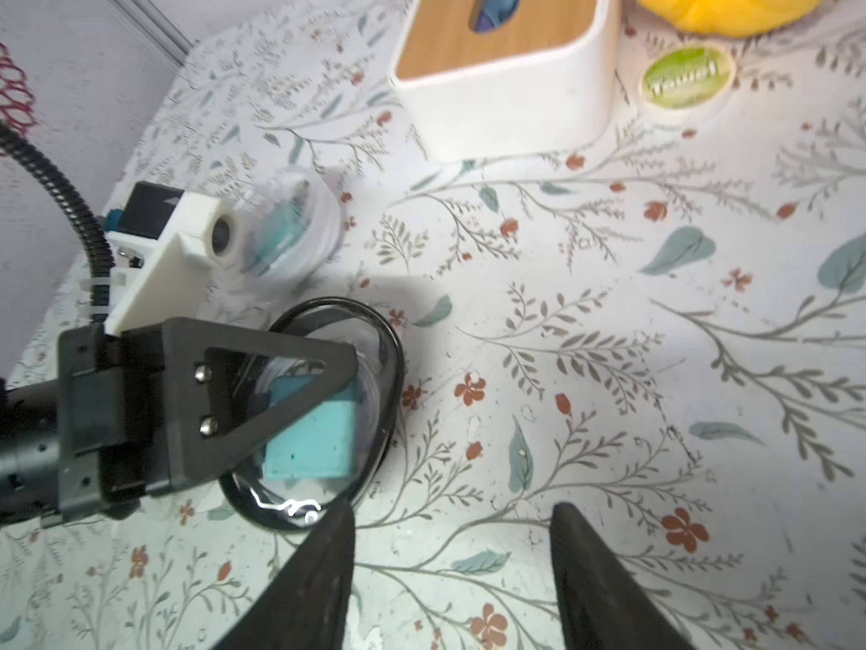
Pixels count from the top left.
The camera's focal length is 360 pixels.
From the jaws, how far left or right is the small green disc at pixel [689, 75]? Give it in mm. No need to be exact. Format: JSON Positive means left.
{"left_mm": -127}
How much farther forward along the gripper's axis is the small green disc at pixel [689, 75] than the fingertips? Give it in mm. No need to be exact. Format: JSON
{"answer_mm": 170}
